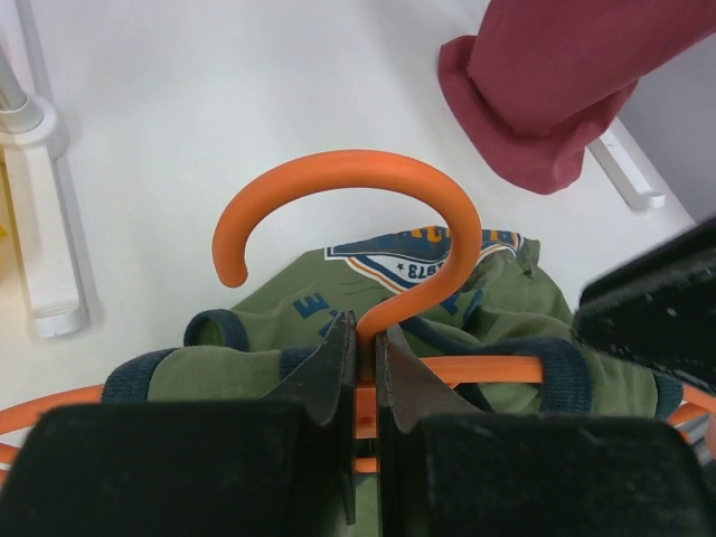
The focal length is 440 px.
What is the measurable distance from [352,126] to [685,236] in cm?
40.2

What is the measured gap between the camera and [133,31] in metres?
0.449

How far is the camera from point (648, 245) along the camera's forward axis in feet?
1.727

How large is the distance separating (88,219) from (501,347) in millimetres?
341

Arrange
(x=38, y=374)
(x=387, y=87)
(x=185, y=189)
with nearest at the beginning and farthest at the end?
1. (x=38, y=374)
2. (x=185, y=189)
3. (x=387, y=87)

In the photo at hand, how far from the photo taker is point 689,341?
10.3cm

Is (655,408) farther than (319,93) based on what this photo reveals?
No

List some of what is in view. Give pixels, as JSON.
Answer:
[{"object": "hanger", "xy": [370, 179]}]

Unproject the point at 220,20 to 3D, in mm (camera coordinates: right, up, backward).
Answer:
(-162, 282, -491)

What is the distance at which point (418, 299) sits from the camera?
11.1cm

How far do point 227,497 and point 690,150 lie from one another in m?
0.737

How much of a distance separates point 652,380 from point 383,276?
229 mm

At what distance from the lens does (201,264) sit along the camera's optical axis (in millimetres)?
363

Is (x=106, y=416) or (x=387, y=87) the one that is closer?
(x=106, y=416)

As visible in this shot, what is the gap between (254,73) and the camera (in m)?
0.471

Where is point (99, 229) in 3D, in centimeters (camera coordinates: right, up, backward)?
(-21.5, 3.2, -35.2)

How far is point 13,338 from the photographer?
0.303 meters

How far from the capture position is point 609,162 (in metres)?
0.559
